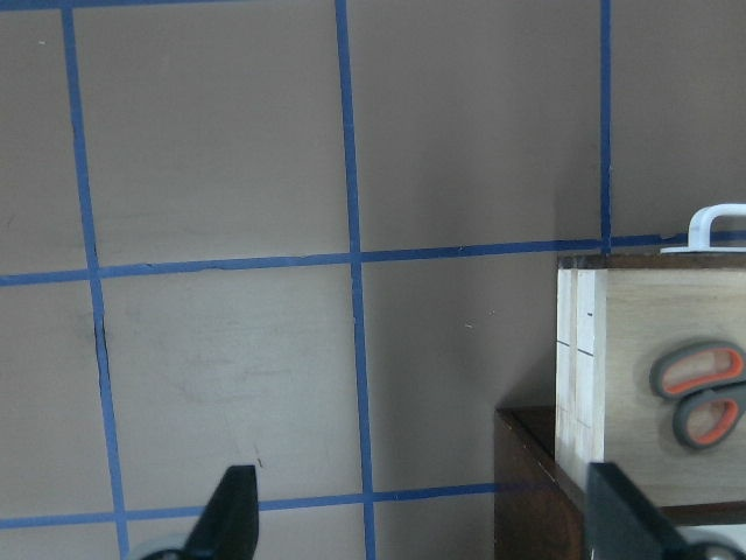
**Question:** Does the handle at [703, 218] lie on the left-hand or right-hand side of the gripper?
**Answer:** right

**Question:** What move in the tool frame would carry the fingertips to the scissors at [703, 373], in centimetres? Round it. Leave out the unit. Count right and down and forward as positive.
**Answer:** (+23, +4, +24)

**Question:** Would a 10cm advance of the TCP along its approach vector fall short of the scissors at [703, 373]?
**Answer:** yes

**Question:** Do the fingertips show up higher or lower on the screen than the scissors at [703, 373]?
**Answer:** lower

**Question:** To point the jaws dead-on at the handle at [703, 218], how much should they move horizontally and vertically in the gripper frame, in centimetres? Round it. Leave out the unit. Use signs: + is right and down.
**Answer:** (+21, -8)

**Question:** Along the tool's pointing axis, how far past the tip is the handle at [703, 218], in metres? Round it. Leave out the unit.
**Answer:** 0.22

